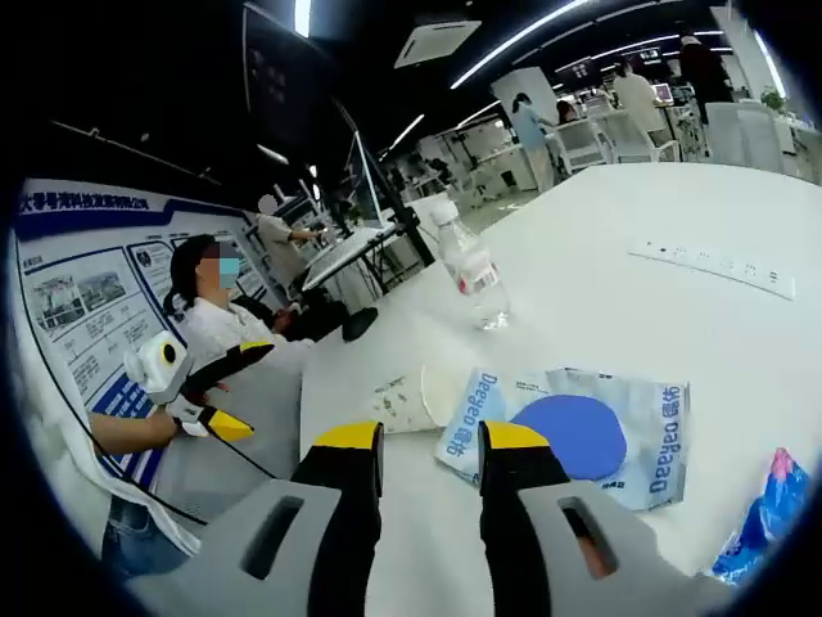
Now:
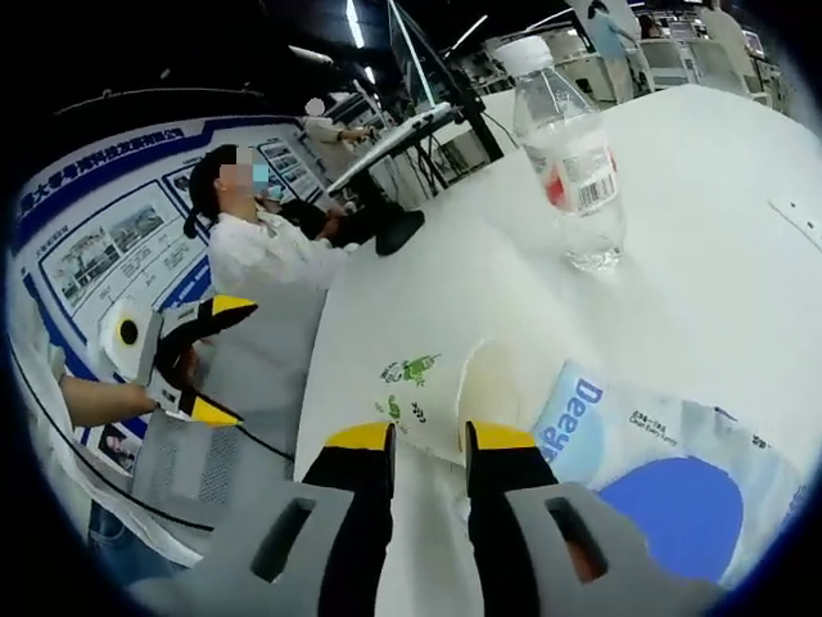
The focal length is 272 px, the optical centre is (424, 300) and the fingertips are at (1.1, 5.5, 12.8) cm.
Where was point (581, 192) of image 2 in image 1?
[474, 284]
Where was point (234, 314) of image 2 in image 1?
[255, 353]
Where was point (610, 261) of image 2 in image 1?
[502, 319]
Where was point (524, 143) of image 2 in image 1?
[442, 260]
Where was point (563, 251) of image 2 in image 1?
[474, 322]
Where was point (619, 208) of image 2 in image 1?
[502, 288]
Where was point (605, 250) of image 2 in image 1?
[497, 313]
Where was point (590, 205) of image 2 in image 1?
[480, 290]
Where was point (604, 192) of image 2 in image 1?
[488, 281]
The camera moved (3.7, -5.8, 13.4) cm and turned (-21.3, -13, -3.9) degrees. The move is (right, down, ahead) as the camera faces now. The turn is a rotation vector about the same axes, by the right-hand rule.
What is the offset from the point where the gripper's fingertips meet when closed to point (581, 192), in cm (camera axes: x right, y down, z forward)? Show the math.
In image 1: (474, 284)
Lens distortion: too large to triangulate
Depth by eye: about 13.8 cm
Right of the camera: about 9.7 cm
Down from the camera: about -6.7 cm
Offset = (right, down, depth) - fingertips = (9.7, -6.7, 13.8) - (1.1, 5.5, 12.8) = (8.6, -12.2, 1.0) cm
If I closed now, would that point be between the fingertips? no
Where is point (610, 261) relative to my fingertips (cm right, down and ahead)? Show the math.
In image 1: (502, 319)
Lens distortion: too large to triangulate
Depth by eye: about 17.3 cm
Right of the camera: about 14.4 cm
Down from the camera: about -3.0 cm
Offset = (right, down, depth) - fingertips = (14.4, -3.0, 17.3) - (1.1, 5.5, 12.8) = (13.3, -8.5, 4.5) cm
If I closed now, would that point be between the fingertips? no
